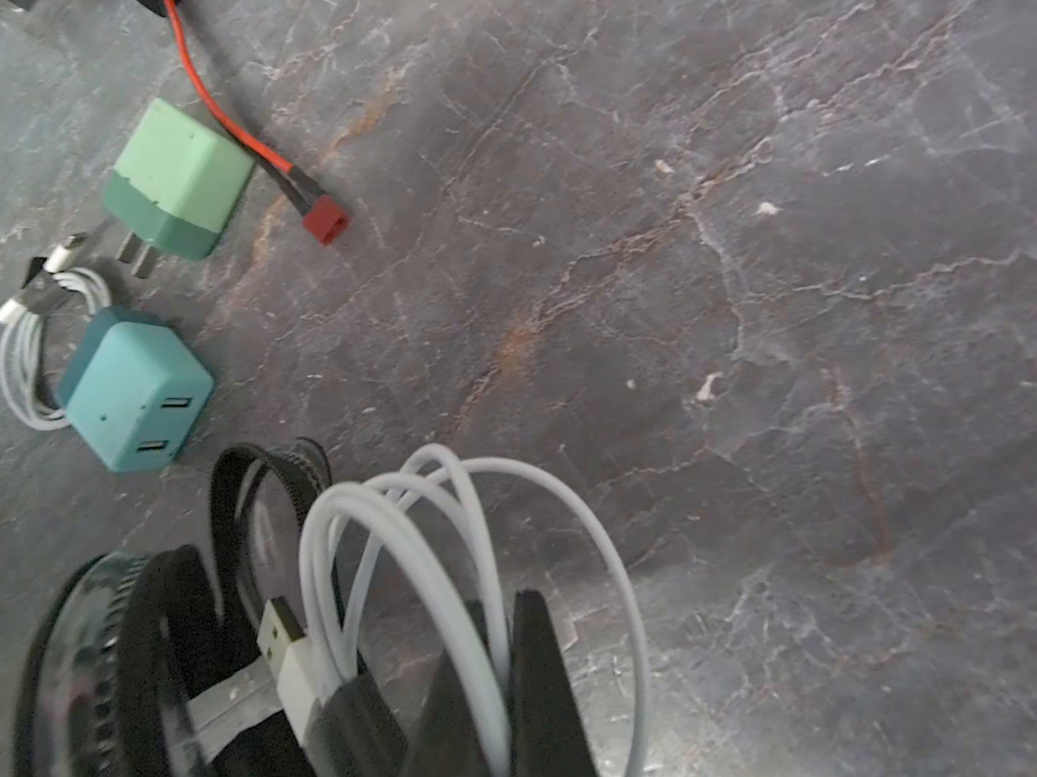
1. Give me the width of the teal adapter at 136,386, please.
About 4.8 centimetres
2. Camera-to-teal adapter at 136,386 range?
About 19.8 centimetres
